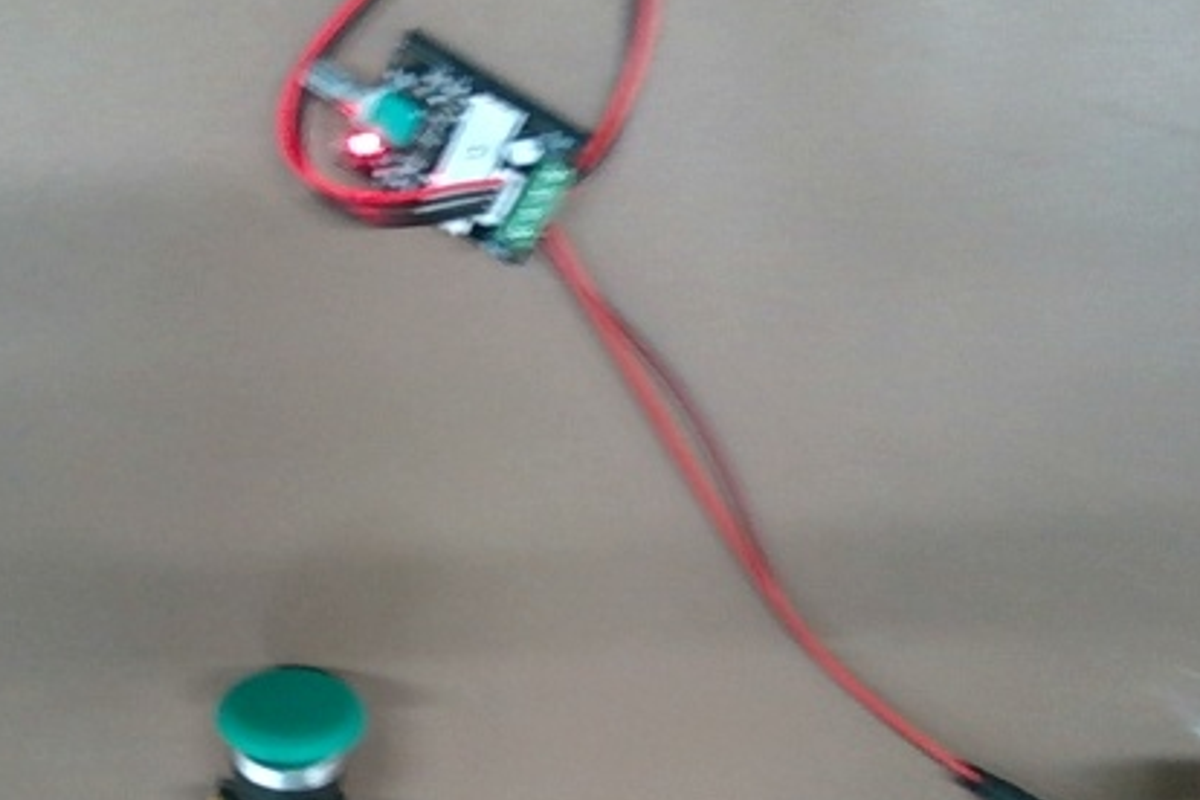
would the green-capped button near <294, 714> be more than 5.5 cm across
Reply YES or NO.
NO

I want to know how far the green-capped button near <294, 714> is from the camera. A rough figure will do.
29 cm

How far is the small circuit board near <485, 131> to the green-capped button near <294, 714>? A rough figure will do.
15 cm

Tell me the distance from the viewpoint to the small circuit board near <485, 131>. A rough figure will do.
26 cm

